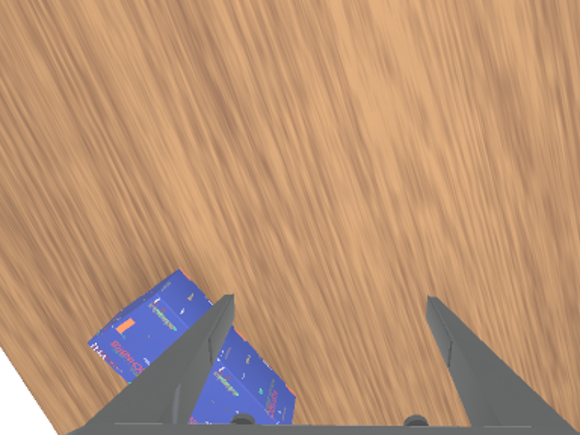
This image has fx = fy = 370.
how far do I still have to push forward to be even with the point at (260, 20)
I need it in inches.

5.3 inches.

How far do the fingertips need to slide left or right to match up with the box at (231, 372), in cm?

7.3 centimeters to the left.

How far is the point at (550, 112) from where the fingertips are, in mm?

214 millimeters.

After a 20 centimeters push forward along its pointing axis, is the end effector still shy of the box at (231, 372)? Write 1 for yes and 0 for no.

0

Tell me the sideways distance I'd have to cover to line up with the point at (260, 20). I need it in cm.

4.7 centimeters to the left.

